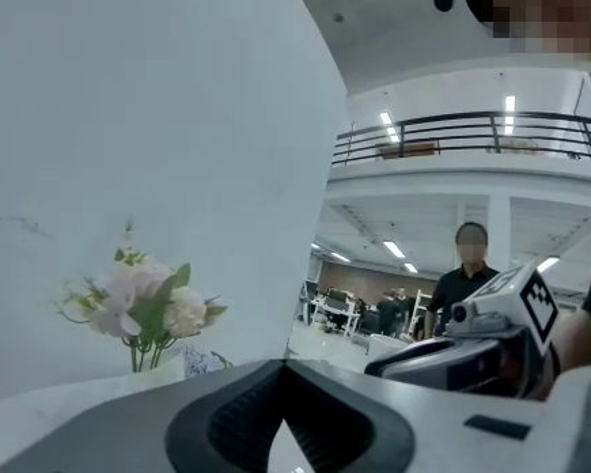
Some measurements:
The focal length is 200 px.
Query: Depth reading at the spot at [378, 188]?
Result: ~277 cm.
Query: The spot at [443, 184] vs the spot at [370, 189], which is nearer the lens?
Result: The spot at [443, 184].
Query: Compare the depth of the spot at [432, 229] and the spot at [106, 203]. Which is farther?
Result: The spot at [432, 229].
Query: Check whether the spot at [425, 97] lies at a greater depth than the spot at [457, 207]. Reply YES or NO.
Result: YES.
